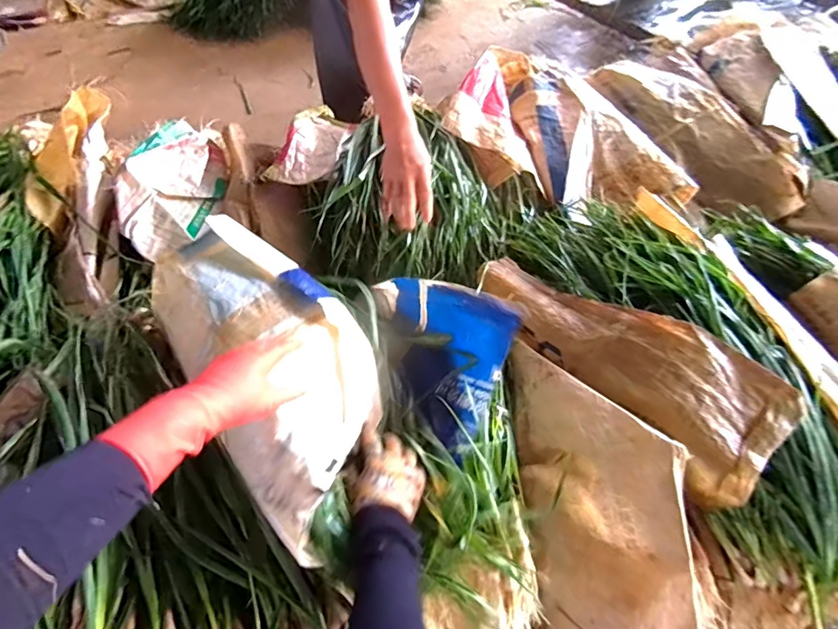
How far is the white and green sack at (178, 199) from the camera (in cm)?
103.7
